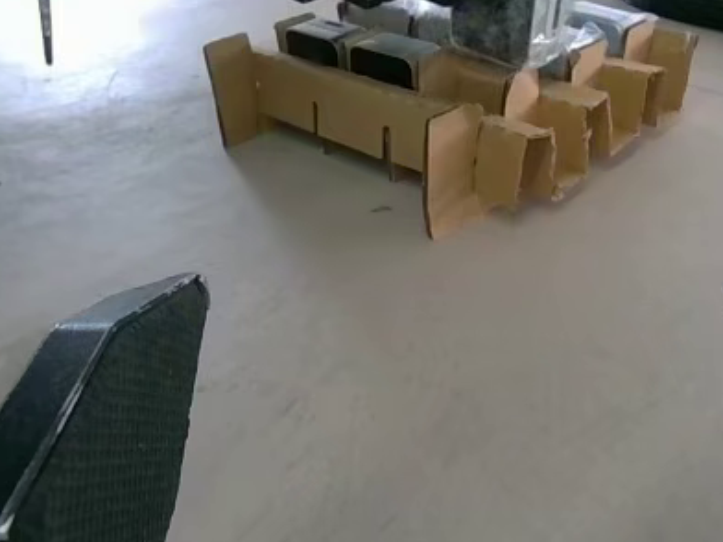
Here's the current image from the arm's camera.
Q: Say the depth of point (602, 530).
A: Around 16.2 cm
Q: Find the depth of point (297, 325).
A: Around 23.4 cm
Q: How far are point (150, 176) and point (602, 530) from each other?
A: Around 24.5 cm
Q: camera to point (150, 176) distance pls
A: Around 32.9 cm
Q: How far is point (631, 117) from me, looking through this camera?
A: Around 30.5 cm
